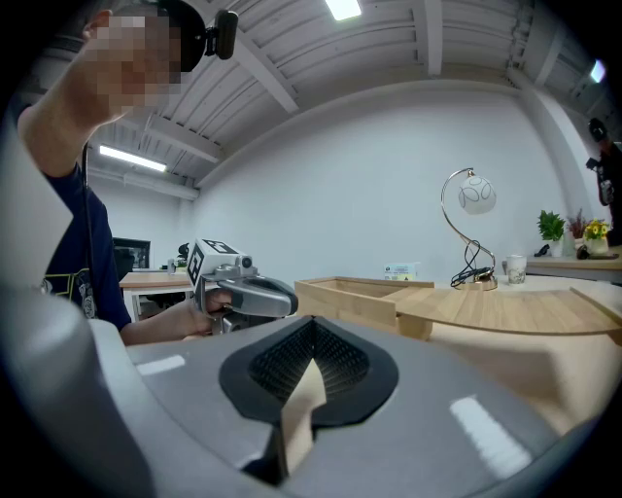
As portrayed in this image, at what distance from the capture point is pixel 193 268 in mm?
183

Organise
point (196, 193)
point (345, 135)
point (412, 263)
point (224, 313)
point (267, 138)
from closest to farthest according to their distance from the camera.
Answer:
point (224, 313) → point (412, 263) → point (345, 135) → point (267, 138) → point (196, 193)

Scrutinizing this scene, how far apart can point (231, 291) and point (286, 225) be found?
122.5 centimetres

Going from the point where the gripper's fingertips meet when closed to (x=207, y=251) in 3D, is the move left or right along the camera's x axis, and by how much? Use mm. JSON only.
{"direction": "left", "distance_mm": 136}

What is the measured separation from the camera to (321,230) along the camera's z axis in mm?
1167

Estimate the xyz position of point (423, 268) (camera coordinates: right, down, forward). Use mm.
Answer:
(693, 134, 787)

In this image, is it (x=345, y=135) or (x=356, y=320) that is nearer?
(x=356, y=320)

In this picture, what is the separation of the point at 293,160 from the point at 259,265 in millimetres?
1129

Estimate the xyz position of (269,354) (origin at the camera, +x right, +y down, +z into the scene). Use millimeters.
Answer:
(-18, 44, 52)

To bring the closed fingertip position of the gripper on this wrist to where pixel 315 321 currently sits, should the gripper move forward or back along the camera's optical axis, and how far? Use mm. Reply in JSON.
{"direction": "back", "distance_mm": 25}

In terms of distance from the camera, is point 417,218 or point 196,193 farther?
point 196,193

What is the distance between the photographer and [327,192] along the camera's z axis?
45.08 inches

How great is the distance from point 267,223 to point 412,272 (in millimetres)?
1318

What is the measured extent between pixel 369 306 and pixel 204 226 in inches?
114.25

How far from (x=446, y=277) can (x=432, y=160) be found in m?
0.78

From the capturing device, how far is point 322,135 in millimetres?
1193

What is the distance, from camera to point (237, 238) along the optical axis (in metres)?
1.73

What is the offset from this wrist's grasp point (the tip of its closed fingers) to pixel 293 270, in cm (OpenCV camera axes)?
(-16.6, 15.8, 119.5)

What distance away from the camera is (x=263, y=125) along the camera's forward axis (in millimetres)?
1594

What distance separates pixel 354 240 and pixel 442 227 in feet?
1.95

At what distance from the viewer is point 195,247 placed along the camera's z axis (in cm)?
19.1

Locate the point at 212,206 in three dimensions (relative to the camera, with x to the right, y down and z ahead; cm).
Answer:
(-166.7, -68.0, 213.3)

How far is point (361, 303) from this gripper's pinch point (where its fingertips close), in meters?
0.15

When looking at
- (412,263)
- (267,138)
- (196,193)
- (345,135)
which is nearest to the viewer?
(412,263)

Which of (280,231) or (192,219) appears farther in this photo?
(192,219)

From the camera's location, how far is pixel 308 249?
1218 mm

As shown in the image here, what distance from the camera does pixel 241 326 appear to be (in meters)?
0.17
